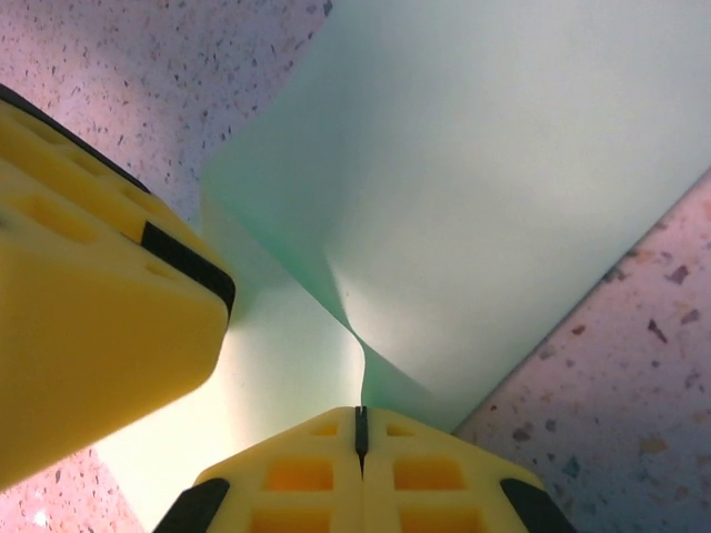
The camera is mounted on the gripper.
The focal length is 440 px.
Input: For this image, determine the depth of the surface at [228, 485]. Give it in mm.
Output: 61
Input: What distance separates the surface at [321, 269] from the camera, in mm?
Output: 111
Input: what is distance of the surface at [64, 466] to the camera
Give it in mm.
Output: 166
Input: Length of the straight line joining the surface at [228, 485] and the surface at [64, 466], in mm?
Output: 149
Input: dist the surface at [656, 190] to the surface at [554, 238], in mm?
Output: 18
